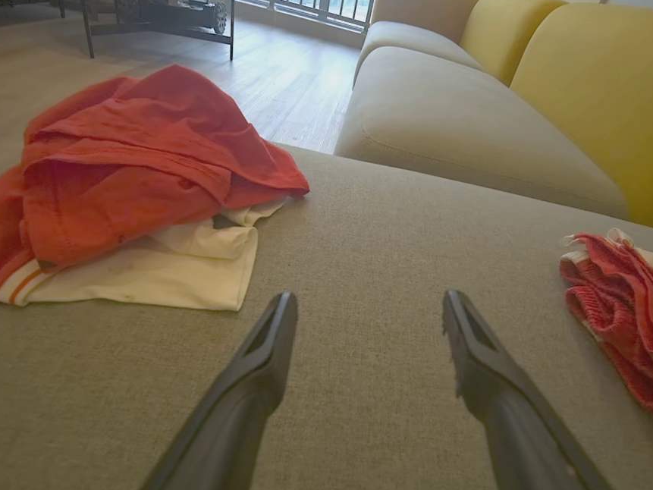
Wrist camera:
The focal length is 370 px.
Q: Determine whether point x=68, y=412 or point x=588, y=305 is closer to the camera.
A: point x=68, y=412
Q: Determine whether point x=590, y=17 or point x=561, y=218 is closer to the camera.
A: point x=561, y=218
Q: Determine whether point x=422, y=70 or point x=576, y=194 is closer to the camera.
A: point x=576, y=194
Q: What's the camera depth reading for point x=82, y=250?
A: approx. 22.6 centimetres
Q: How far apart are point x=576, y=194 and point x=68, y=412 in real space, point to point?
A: approx. 77.7 centimetres
